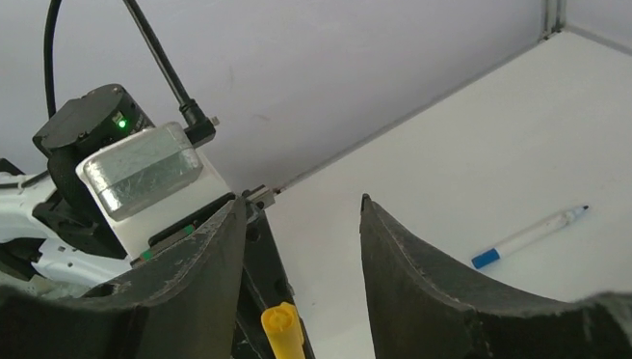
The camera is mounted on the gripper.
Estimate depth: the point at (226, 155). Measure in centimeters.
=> 75.6 cm
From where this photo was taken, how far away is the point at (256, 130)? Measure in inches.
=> 29.4 in
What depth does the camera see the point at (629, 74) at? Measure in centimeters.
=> 66.9 cm
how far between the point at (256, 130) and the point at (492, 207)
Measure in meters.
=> 0.408 m
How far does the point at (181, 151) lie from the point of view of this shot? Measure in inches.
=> 6.7 in
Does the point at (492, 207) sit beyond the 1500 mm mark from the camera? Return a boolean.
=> False
